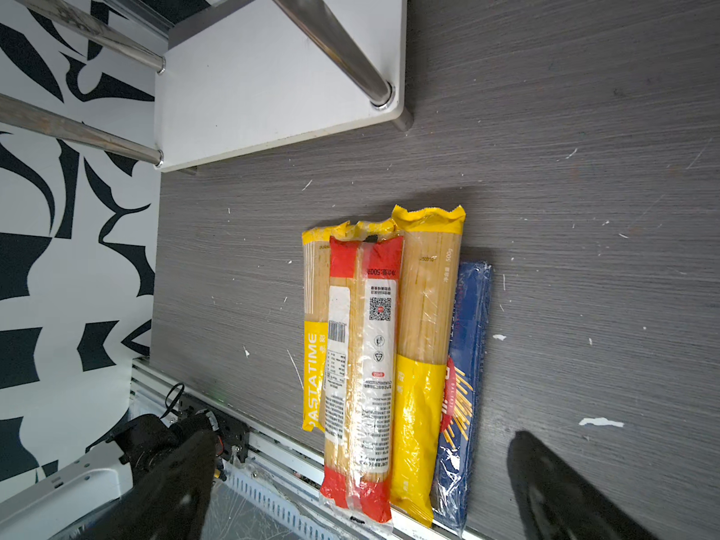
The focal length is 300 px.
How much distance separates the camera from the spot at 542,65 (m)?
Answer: 0.315 m.
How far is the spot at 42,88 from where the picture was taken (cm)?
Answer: 56.1 cm.
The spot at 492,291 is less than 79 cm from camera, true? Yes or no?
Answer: Yes
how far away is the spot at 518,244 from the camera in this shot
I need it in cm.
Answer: Its depth is about 32.4 cm.
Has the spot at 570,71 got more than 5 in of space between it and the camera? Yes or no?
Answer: Yes
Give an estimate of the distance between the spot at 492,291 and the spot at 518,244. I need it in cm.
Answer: 5.5 cm or so.
